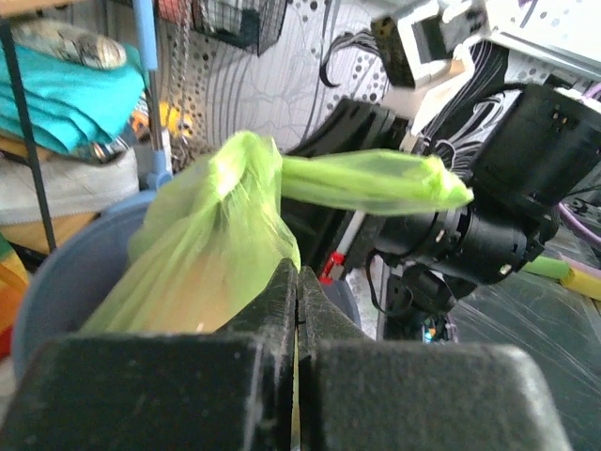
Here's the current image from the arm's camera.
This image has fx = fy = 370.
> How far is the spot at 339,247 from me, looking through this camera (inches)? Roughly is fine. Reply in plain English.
The spot at 339,247 has a depth from the camera of 7 inches.
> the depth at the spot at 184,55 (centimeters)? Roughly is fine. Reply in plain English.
Seen from the camera, the spot at 184,55 lies at a depth of 82 centimeters.
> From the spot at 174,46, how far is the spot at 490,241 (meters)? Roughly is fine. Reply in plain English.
The straight-line distance between the spot at 174,46 and the spot at 490,241 is 0.82 meters.
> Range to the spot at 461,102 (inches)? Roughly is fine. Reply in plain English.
The spot at 461,102 sits 29 inches from the camera.
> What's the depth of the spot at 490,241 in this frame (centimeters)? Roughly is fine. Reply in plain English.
Seen from the camera, the spot at 490,241 lies at a depth of 24 centimeters.
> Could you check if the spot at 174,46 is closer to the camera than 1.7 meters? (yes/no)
yes
